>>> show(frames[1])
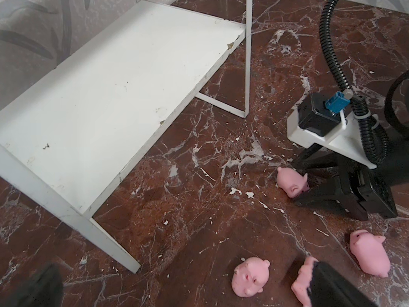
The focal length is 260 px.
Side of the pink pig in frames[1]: right.
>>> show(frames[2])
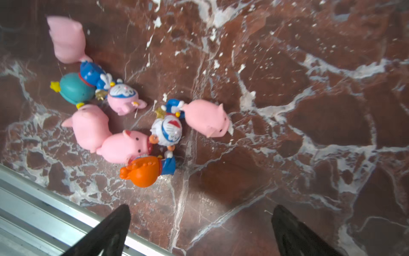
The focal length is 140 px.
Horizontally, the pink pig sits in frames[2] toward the left.
